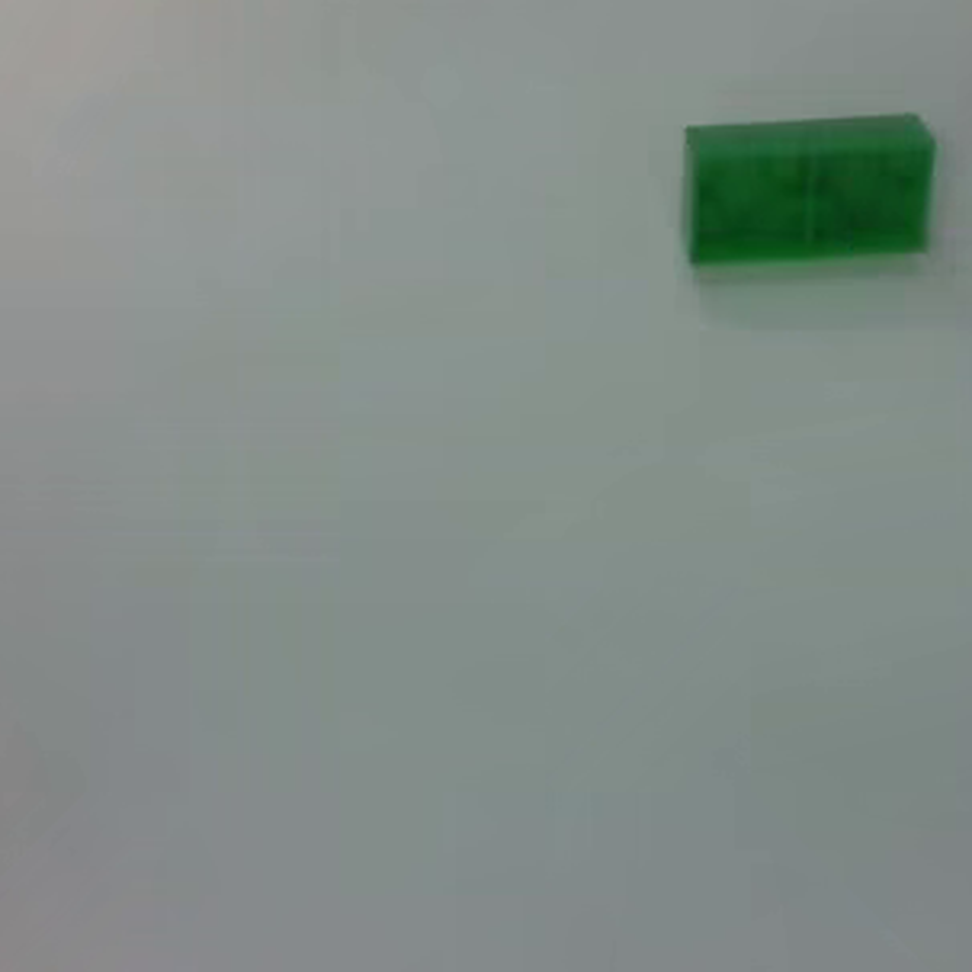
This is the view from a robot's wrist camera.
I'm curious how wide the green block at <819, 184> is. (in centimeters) 1.7cm
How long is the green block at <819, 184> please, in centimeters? 3.2cm
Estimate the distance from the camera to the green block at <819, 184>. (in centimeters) 25.2cm
